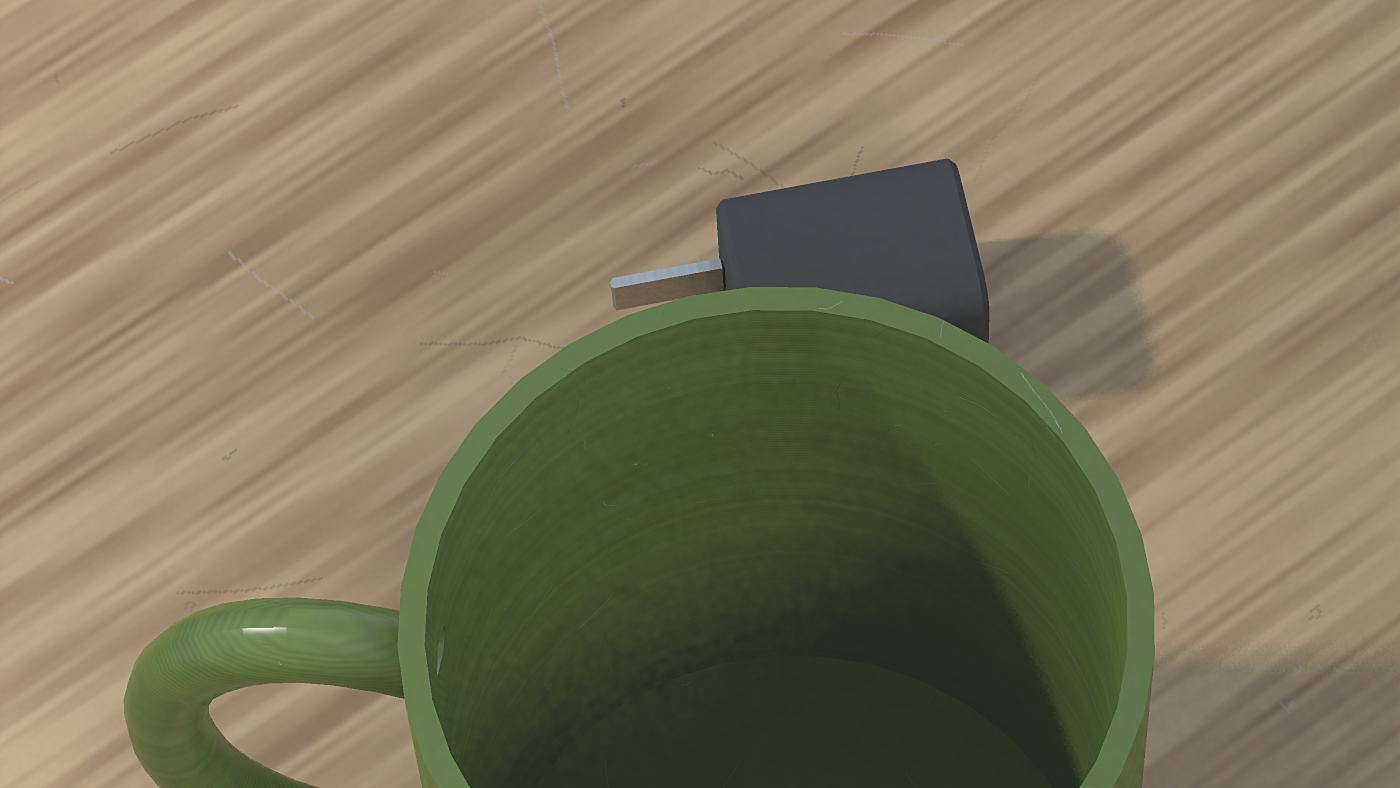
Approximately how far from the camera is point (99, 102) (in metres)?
0.75

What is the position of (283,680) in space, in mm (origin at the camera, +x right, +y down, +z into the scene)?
(-47, 33, 619)

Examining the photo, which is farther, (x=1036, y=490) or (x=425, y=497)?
(x=425, y=497)

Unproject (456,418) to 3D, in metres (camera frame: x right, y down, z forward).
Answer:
(-0.032, 0.003, 0.725)

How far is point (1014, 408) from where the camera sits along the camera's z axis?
2.020ft

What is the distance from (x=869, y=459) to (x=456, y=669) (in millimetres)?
57

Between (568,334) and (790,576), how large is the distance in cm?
6.4

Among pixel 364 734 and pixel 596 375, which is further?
pixel 364 734

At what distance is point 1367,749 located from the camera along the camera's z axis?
0.70 metres

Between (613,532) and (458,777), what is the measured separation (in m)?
0.07

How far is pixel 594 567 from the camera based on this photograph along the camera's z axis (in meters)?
0.66

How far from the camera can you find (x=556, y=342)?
73.0 cm

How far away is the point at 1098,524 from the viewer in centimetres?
61.1

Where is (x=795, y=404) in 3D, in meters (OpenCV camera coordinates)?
(0.011, 0.001, 0.639)

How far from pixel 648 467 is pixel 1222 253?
11.8cm

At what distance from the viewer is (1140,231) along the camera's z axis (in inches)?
28.91

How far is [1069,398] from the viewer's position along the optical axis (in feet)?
2.37

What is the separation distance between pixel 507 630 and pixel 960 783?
0.242 ft

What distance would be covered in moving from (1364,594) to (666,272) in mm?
100

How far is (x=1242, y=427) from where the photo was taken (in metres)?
0.72
